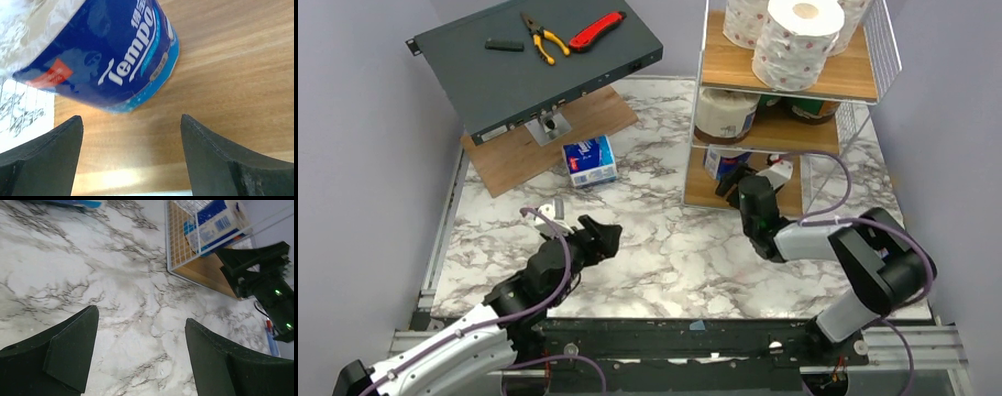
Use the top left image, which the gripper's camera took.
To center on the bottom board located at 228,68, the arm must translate right.
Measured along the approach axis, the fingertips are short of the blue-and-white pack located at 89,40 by 0.9 cm.
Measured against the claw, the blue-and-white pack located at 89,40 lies left.
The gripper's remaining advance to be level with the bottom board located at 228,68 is 4.5 cm.
